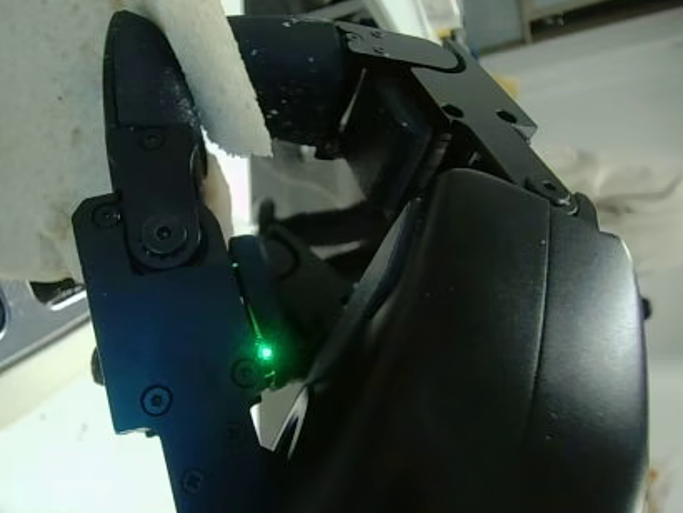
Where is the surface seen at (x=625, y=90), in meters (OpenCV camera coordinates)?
(2.301, -1.344, 4.412)

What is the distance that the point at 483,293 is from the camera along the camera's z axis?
6.6 centimetres

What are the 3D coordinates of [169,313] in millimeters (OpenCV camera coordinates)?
(-26, 9, 72)

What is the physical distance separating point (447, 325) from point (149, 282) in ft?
0.143

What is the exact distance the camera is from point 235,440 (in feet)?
0.224

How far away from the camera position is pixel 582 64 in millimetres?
4620

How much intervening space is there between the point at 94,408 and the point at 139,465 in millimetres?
76

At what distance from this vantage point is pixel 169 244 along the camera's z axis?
7.4 cm

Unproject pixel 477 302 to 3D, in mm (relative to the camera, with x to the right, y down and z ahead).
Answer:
(17, 6, 65)

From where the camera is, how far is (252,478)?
67 millimetres

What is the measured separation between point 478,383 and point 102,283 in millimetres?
54

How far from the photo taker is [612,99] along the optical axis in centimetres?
442.0

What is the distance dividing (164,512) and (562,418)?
46.8 centimetres

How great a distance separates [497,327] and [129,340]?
5.1 centimetres

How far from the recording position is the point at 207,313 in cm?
7.4

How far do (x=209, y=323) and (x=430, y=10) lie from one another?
1.862m

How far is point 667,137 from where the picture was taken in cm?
424.8

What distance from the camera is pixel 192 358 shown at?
71 millimetres
